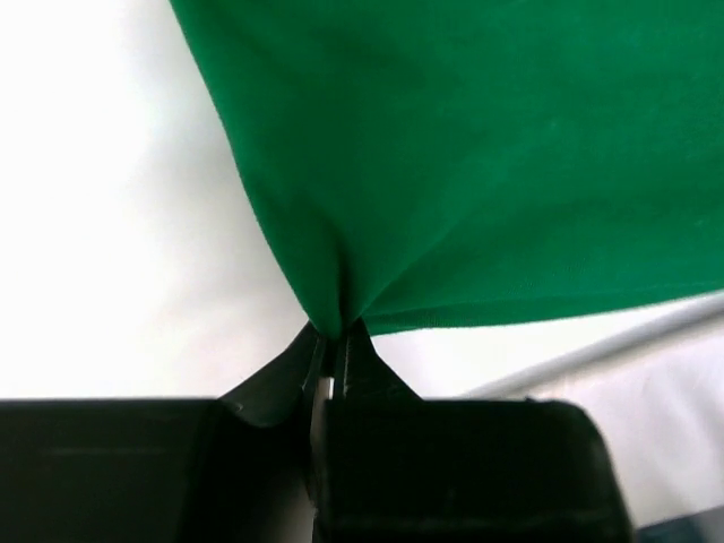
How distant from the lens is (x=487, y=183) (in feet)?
0.501

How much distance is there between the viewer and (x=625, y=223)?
161mm

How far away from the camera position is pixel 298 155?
0.468ft

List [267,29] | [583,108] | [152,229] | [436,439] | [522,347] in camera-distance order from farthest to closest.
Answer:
[522,347] → [152,229] → [583,108] → [267,29] → [436,439]

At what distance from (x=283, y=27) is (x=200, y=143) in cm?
5.5

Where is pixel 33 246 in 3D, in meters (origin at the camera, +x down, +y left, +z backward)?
(-0.012, 0.132, -0.180)

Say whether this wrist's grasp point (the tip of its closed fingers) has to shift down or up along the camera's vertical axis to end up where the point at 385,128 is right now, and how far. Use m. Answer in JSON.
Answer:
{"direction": "up", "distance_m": 0.063}

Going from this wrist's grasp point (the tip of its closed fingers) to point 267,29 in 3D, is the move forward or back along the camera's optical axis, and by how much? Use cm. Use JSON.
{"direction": "back", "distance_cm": 2.8}

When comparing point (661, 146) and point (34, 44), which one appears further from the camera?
point (661, 146)

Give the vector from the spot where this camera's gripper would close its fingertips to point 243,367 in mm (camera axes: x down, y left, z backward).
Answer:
(37, 59, -111)

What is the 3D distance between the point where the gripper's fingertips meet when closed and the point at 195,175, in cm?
7.9

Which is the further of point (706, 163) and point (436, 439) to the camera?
point (706, 163)

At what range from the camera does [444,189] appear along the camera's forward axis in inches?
5.93

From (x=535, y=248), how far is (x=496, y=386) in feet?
0.606

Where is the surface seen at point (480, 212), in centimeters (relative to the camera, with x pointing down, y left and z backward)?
(-2.2, -4.5, -15.6)

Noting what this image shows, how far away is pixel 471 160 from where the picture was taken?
0.486ft

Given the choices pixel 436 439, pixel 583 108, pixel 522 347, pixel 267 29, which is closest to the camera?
pixel 436 439

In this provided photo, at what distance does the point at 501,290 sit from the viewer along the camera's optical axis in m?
0.161

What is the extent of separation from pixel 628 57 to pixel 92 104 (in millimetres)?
171

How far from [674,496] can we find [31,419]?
784mm

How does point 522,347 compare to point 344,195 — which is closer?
point 344,195

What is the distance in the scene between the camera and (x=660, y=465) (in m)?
0.498

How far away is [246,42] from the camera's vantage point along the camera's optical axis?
12.4cm

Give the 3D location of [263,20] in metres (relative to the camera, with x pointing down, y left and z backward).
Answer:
(-0.070, 0.025, -0.120)

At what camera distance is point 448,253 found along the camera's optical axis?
156 mm

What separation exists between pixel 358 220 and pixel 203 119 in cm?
6.4

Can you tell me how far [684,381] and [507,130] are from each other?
31.9 centimetres
